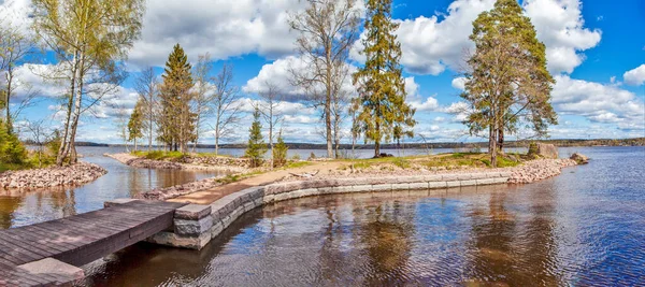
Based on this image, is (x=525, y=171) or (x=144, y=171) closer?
(x=525, y=171)

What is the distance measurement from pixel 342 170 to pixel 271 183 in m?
5.45

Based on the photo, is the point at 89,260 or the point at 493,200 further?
the point at 493,200

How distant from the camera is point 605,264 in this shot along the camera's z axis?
235 inches

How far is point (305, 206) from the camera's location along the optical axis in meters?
11.4

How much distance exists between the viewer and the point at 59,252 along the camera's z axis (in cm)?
443

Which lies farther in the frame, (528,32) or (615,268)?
(528,32)

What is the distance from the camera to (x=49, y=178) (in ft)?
50.5

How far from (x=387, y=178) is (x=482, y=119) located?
10.1 metres

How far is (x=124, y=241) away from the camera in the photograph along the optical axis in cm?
561

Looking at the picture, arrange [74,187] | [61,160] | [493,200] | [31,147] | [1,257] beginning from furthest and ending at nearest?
[31,147] > [61,160] > [74,187] > [493,200] > [1,257]

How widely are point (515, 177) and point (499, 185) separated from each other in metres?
1.73

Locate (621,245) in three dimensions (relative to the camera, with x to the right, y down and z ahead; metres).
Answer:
(5.89, 2.01, 7.04)

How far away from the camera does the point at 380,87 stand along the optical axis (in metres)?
24.7

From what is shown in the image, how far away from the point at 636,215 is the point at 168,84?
3514 centimetres

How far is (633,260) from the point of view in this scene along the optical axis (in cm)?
618

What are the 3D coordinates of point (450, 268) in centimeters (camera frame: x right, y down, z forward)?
(208, 202, 581)

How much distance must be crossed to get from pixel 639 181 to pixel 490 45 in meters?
10.7

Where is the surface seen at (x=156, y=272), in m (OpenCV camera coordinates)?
(-2.60, 2.02, 5.61)

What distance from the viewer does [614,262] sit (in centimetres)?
607

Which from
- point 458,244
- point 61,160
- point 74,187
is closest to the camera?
point 458,244

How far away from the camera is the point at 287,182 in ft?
42.6

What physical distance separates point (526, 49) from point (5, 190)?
92.2 ft
